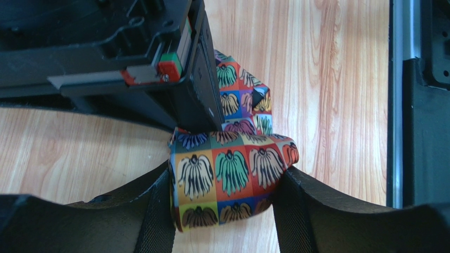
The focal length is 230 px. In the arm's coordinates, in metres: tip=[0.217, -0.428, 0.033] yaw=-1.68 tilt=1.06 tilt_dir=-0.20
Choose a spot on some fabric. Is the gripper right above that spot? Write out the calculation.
Fabric: pixel (230, 162)
Spot straight below the gripper: (227, 157)
Gap right in the picture ≈ -0.006 m
Gap up in the picture ≈ -0.005 m
Picture right, in the arm's axes = (cos(yaw), sin(yaw)) = (cos(-1.68), sin(-1.68)) = (-0.109, -0.994)
Picture up, in the arm's axes = (-sin(yaw), cos(yaw)) = (0.994, -0.109)
Move = gap right × picture right + gap up × picture up = -0.006 × (-0.109, -0.994) + (-0.005) × (0.994, -0.109) = (-0.004, 0.007) m
New position = tip + move = (0.217, -0.428) + (-0.004, 0.007) = (0.213, -0.421) m
Distance to move = √((-0.004)² + 0.007²) = 0.008 m
Lined up (within 0.02 m)? 0.008 < 0.02, so yes
